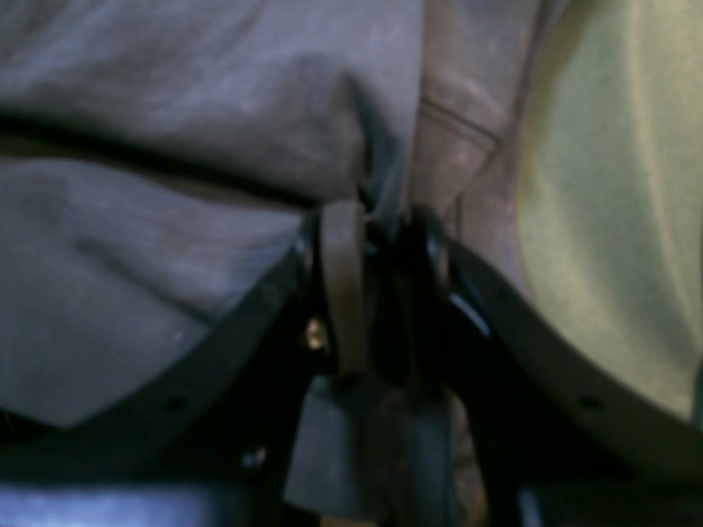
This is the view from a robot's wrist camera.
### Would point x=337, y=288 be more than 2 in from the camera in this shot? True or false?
true

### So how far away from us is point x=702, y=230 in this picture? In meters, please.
Roughly 0.114 m.

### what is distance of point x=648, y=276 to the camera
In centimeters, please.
Estimated at 11.5 cm.

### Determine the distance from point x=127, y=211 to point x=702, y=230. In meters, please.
My estimate is 0.178 m.

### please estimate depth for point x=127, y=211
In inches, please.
Close to 5.2 in.

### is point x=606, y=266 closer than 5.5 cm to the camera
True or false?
false

